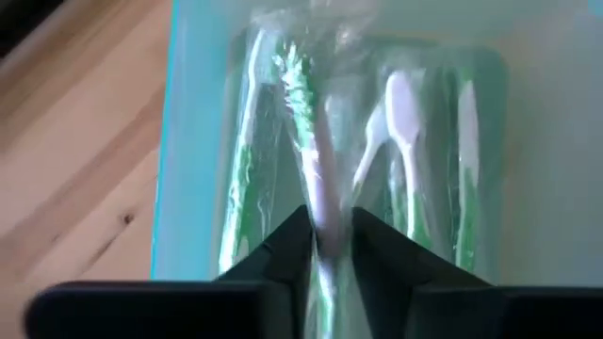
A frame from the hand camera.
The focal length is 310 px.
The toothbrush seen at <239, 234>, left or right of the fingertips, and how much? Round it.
Left 0.04 meters

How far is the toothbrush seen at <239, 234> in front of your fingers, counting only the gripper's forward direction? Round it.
0.04 meters

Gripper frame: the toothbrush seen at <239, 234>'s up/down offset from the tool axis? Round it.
Down 0.03 meters

